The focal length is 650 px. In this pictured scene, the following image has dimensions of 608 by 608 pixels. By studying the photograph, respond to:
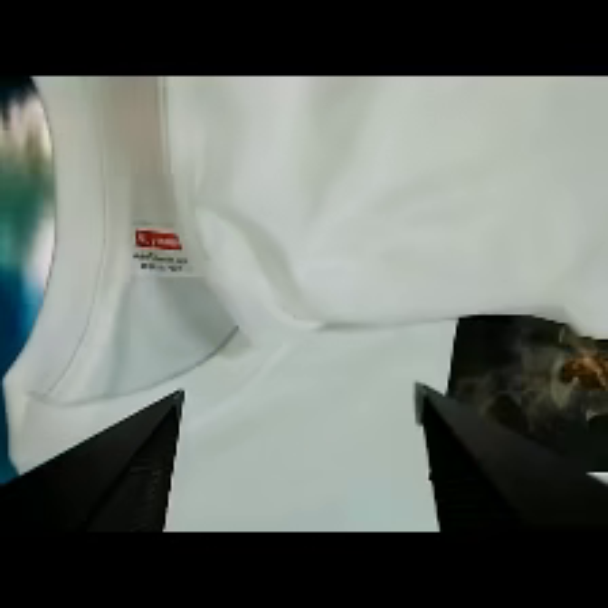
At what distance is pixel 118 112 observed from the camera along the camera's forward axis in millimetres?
248

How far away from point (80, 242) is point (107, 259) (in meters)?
0.01

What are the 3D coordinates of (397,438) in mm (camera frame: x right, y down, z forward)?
(59, 64, 336)

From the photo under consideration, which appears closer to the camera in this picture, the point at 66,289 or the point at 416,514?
the point at 66,289

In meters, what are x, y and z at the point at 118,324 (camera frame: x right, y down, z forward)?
(-0.067, 0.004, 0.265)

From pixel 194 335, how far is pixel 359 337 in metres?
0.08

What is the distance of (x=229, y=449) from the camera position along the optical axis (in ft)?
0.98

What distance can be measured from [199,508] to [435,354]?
13.9 cm

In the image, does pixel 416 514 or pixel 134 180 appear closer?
pixel 134 180

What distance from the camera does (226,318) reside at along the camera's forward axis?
282mm

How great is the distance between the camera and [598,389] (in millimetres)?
379

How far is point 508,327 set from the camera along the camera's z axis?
0.34 metres

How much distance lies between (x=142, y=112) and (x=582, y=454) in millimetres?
314

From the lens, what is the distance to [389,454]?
1.105 feet

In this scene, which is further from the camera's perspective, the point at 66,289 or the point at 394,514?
the point at 394,514

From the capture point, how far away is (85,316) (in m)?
0.26

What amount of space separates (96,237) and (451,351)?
0.609ft

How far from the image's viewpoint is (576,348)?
1.200 ft

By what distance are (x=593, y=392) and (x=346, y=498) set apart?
0.16m

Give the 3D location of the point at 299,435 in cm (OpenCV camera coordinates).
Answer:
(0.8, 5.8, 31.3)

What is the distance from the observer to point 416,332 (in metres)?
0.33
